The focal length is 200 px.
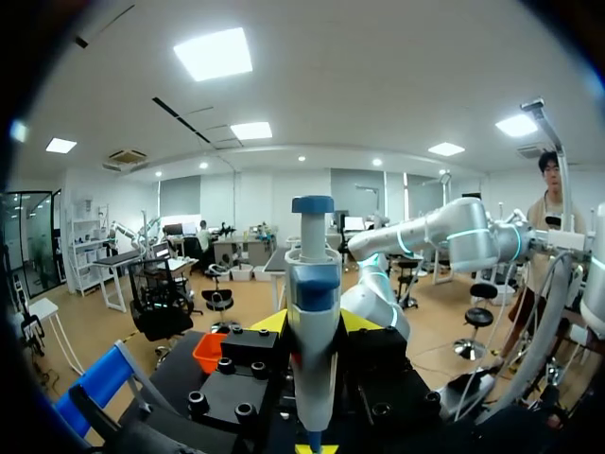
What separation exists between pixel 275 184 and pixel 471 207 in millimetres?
5153

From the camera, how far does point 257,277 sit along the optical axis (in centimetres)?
370.8

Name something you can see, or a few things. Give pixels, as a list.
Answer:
- pipette (312, 285)

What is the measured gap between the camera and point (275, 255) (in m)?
2.451

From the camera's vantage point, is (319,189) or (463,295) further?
(319,189)

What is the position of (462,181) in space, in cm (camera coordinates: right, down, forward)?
(495.3, -180.3, 501.5)

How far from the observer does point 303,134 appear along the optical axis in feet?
10.341

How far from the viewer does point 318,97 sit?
76.55 inches

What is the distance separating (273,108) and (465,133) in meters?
3.019

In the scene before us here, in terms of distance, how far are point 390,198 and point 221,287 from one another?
4.968 meters

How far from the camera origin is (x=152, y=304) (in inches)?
55.29

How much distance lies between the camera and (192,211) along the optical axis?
504.5cm

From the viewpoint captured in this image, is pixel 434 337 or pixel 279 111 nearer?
pixel 434 337

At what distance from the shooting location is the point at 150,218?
15.502ft

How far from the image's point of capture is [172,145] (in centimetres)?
268.3

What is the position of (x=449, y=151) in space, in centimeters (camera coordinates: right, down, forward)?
(288.5, -176.4, 319.0)

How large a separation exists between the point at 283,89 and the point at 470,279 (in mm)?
4537

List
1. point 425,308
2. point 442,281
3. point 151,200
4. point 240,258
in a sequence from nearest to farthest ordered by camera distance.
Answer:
1. point 425,308
2. point 442,281
3. point 240,258
4. point 151,200
